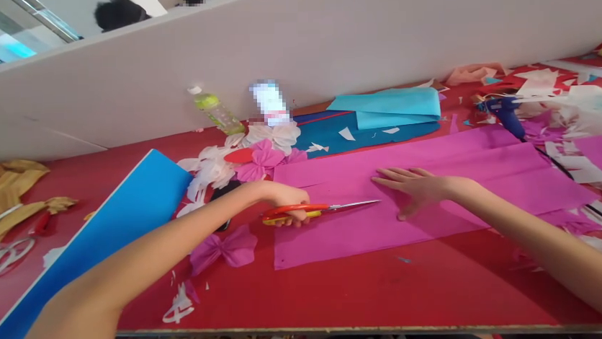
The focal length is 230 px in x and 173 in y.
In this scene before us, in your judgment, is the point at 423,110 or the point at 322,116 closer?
the point at 423,110

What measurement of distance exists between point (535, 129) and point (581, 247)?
0.326 metres

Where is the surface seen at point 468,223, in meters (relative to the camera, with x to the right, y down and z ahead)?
(0.257, 0.109, 0.341)

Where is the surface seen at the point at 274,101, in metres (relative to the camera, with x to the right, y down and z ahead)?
(-0.070, -0.243, 0.592)

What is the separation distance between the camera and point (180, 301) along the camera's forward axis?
1.413ft

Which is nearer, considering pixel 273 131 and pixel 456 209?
pixel 456 209

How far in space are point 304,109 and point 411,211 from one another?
45.1 centimetres

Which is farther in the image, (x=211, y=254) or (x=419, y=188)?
(x=211, y=254)

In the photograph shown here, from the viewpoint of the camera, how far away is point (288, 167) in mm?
545

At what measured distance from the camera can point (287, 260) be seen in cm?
40.5

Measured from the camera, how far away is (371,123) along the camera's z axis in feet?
1.764

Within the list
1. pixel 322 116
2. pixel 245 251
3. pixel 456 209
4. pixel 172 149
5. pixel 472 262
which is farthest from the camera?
pixel 172 149

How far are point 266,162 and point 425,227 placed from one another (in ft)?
1.233

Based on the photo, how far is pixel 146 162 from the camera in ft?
1.641

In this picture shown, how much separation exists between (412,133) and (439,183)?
230mm

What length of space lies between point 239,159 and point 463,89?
638 mm

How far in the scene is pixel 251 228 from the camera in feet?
1.549

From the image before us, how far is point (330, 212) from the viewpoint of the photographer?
0.420m

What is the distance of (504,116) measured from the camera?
1.277ft

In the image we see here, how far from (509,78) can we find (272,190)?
696 mm

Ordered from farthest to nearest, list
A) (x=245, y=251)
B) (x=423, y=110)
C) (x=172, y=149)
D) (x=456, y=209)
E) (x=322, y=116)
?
(x=172, y=149), (x=322, y=116), (x=423, y=110), (x=245, y=251), (x=456, y=209)

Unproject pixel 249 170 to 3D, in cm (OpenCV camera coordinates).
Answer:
(-12.1, 0.1, 55.9)

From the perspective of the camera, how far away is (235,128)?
2.287 ft
